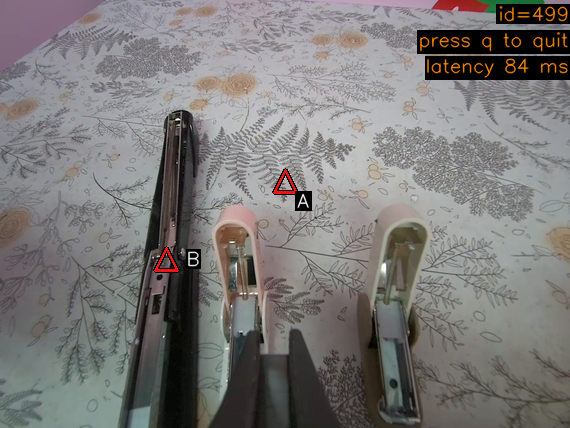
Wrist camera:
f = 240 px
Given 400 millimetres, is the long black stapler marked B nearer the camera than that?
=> Yes.
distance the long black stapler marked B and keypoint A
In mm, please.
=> 114 millimetres.
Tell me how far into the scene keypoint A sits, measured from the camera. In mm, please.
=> 218 millimetres.
